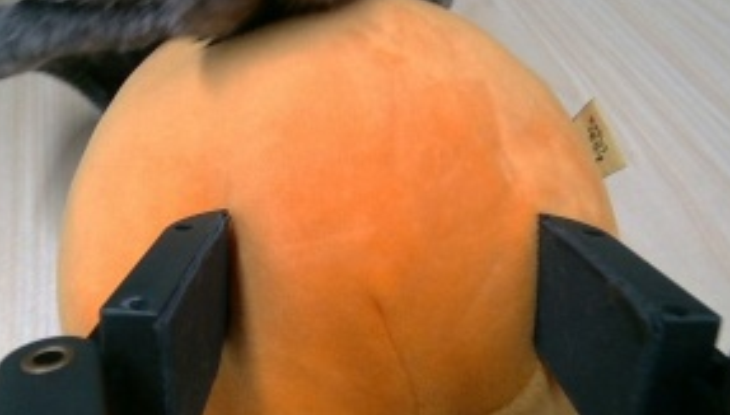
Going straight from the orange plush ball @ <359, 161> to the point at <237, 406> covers 4.4 centimetres.
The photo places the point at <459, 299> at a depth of 9.1 centimetres.
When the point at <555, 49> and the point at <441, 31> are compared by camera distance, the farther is the point at <555, 49>.
